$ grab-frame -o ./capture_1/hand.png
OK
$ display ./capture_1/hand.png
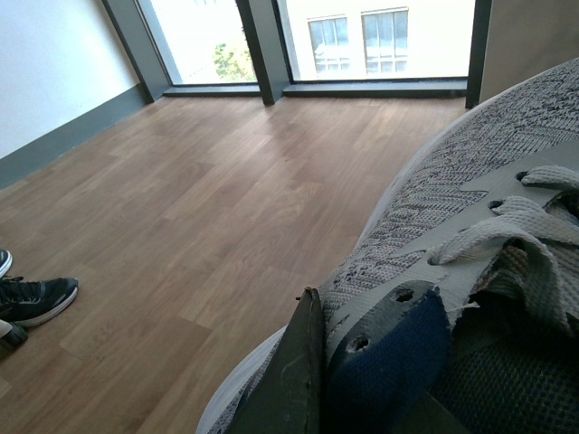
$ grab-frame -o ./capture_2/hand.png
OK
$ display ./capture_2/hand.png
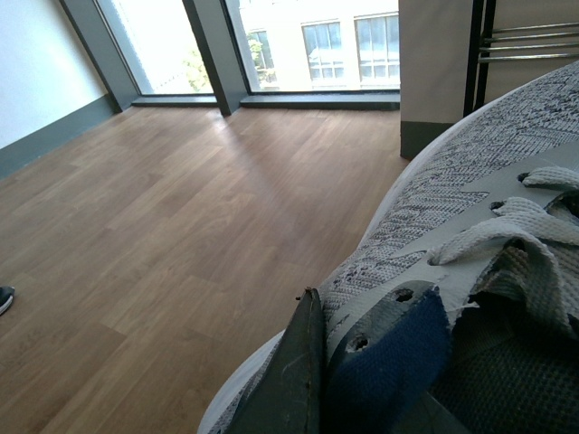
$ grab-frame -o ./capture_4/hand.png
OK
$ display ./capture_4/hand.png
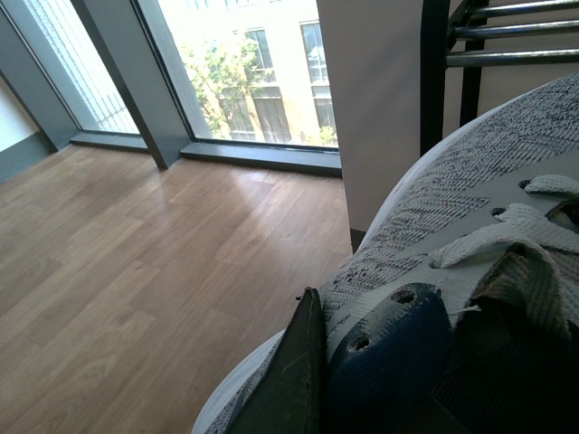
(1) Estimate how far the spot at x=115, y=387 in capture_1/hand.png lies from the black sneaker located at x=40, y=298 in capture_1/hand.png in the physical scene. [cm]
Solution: 44.9 centimetres
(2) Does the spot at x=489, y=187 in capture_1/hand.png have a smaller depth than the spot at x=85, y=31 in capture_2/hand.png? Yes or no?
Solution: yes
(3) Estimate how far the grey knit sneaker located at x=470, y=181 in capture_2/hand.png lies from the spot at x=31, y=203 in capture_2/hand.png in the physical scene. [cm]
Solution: 178.7 centimetres
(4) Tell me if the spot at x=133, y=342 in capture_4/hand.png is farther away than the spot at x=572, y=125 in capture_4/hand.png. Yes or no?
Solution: yes
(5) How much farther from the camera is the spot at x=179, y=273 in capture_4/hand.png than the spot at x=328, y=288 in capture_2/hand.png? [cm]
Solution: 113.6 centimetres
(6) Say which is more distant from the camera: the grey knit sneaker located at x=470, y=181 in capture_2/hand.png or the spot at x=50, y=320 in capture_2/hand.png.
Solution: the spot at x=50, y=320 in capture_2/hand.png
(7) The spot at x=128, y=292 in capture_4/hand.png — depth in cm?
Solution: 121.9 centimetres
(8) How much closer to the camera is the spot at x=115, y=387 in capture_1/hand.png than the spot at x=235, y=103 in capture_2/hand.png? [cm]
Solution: 92.9 centimetres
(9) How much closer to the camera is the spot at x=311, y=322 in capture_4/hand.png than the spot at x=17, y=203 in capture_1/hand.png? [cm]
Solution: 146.2 centimetres
